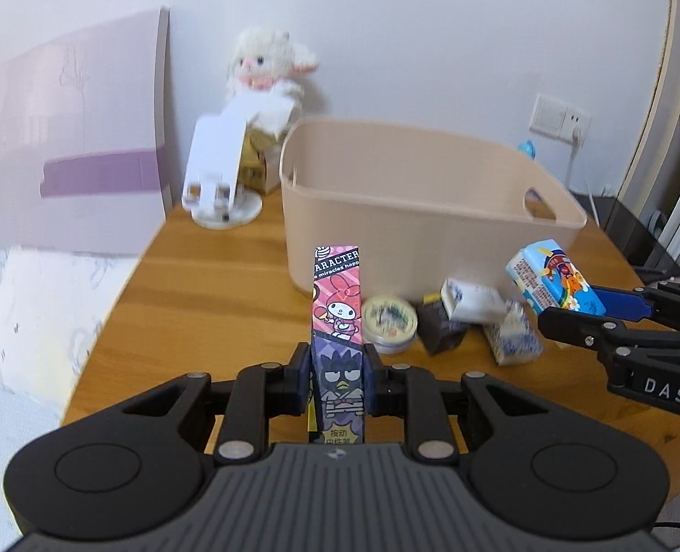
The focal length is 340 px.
Does pixel column 237, row 101 appear closer to the camera than pixel column 160, row 269 in this picture? No.
pixel column 441, row 401 vs pixel column 531, row 100, which is further away
Use a full sentence. Given pixel column 441, row 401 and pixel column 531, row 100, the farther one from the lens is pixel column 531, row 100.
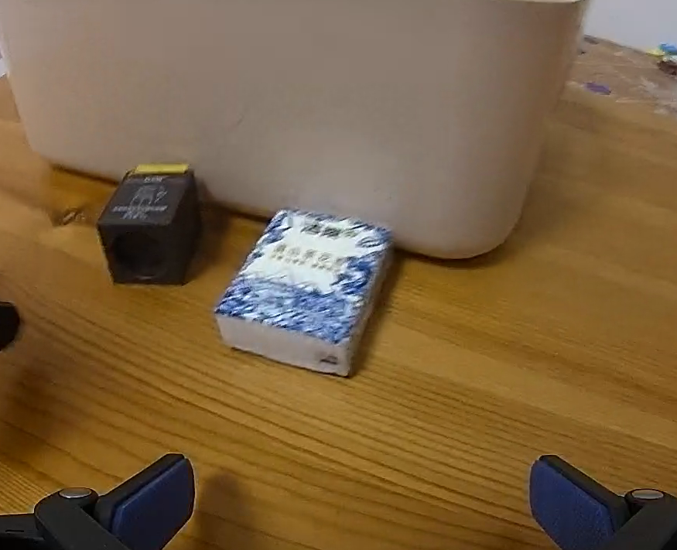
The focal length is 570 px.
Does pixel column 184, row 276 appear closer to the camera than pixel column 658, row 529 in this picture? No.
pixel column 203, row 32 vs pixel column 41, row 259, which is further away
Use a full sentence. Given pixel column 203, row 32 and pixel column 41, row 259, the farther one from the lens is pixel column 41, row 259.
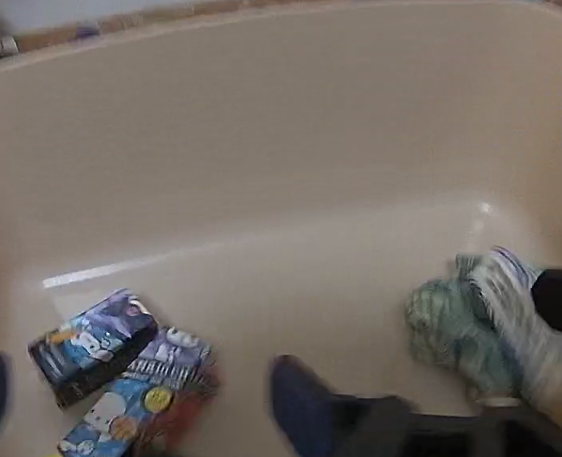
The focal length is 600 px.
Does pixel column 264, row 261 appear closer to the camera than pixel column 253, row 90 in this picture? No.
pixel column 337, row 238 vs pixel column 146, row 114, which is further away
Use a full sentence. Given pixel column 337, row 238 and pixel column 146, row 114, the farther one from the lens is pixel column 337, row 238.
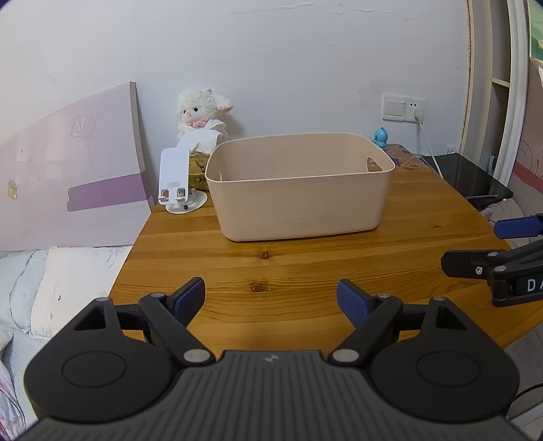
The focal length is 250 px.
Does pixel column 271, row 314 appear closer to the camera than pixel column 432, row 191 in this picture? Yes.
pixel column 202, row 267 vs pixel column 75, row 94, which is further away
Use a full sentence. Given pixel column 202, row 267 and pixel column 75, row 94, the farther one from the lens is pixel column 75, row 94.
